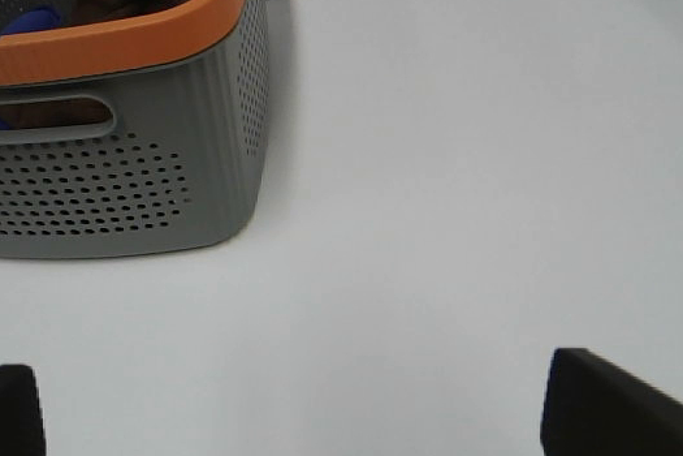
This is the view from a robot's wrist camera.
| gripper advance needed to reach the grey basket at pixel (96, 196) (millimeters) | 294 |
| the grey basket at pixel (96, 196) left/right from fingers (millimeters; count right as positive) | -118 |
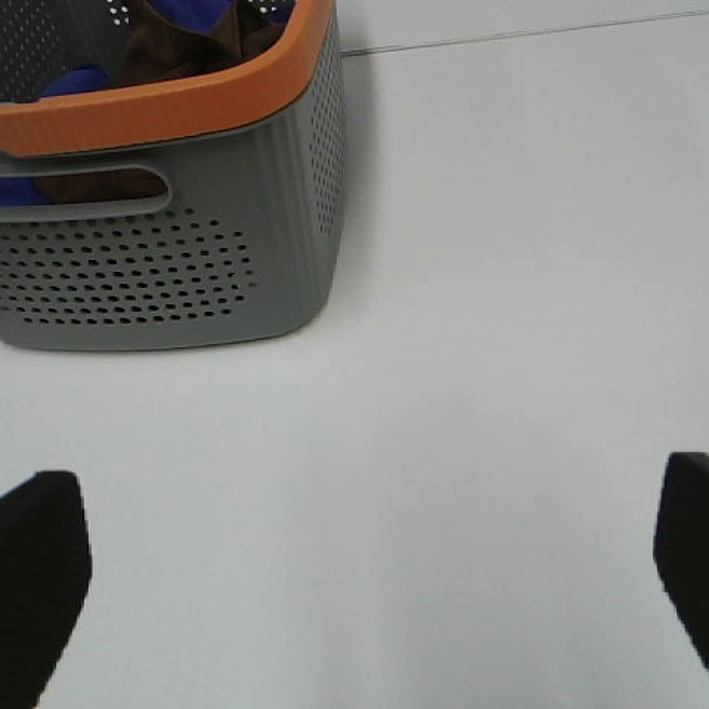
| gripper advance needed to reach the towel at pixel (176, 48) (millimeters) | 403 |
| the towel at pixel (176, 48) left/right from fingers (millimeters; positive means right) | -116 |
